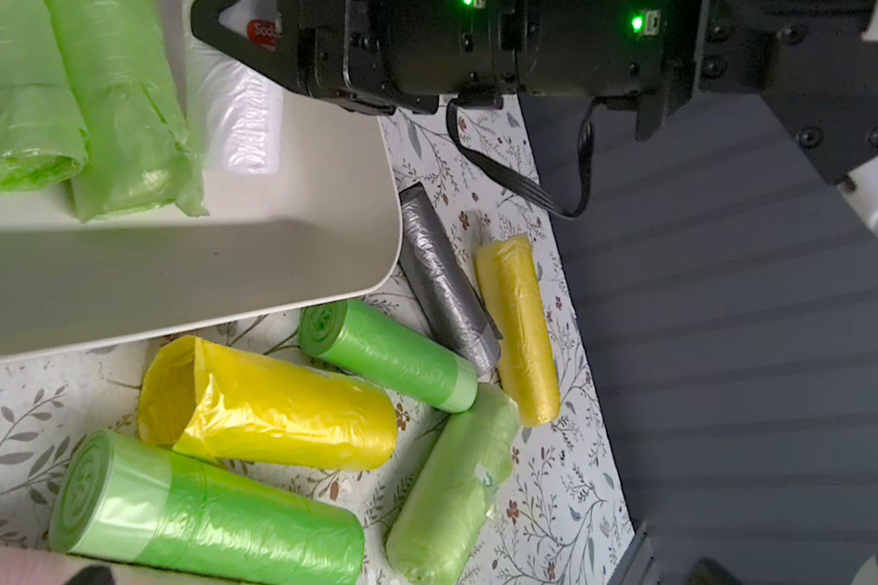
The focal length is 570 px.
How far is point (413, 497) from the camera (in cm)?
37.6
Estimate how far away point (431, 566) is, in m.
0.34
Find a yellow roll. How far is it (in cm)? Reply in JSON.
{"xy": [227, 405], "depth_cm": 25.0}
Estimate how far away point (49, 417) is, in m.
0.24
